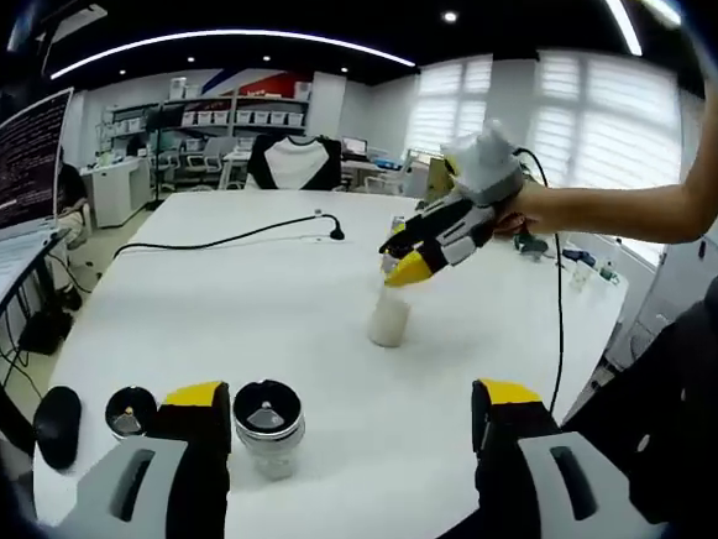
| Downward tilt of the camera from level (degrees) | 27 deg |
